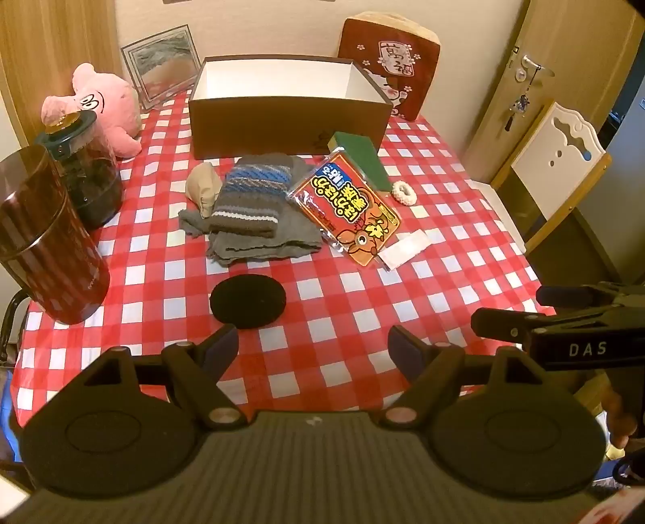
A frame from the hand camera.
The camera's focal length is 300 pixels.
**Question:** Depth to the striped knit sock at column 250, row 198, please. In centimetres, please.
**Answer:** 37.2 cm

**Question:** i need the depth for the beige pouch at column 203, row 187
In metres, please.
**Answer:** 0.388 m

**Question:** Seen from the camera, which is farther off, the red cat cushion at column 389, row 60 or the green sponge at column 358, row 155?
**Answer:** the red cat cushion

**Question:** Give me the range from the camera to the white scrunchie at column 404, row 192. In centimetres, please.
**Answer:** 49.9 cm

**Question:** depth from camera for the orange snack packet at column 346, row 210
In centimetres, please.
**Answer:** 40.2 cm

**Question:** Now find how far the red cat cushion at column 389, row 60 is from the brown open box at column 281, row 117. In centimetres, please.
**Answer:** 34.0 cm

